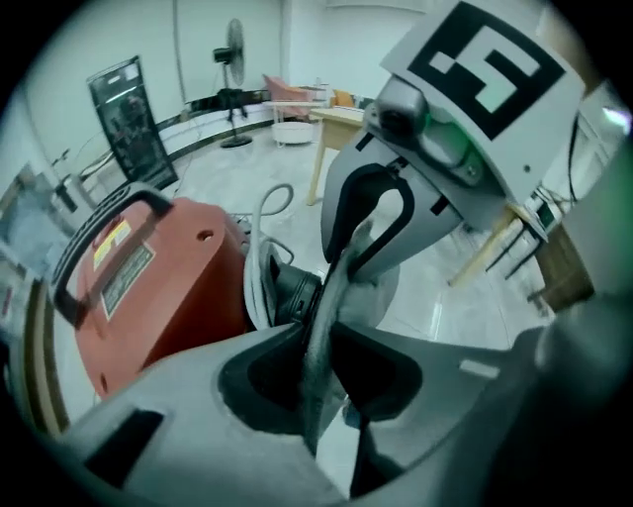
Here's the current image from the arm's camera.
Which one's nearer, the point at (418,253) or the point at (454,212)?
It's the point at (454,212).
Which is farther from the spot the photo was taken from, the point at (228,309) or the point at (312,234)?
The point at (312,234) is further.
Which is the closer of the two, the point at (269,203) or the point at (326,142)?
Closer: the point at (326,142)
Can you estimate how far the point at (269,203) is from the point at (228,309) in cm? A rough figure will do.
Close to 79cm.
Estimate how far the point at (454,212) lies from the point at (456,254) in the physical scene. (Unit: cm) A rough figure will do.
Just about 98cm.
